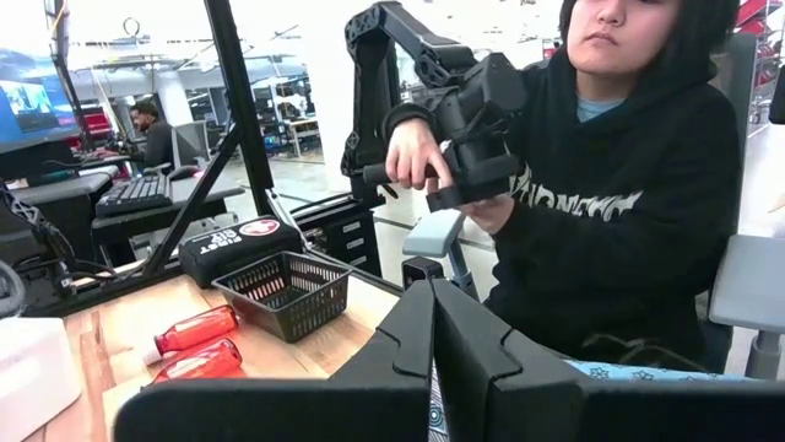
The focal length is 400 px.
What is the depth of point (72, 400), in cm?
38.6
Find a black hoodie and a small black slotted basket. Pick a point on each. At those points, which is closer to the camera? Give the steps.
Black hoodie: at (611, 238), depth ≈ 49.2 cm
Small black slotted basket: at (285, 292), depth ≈ 57.7 cm
Depths: 49.2 < 57.7
Closer to the camera: black hoodie
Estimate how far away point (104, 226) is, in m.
0.940
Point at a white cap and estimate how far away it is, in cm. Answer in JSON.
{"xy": [149, 349], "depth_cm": 47.8}
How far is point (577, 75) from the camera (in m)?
0.539
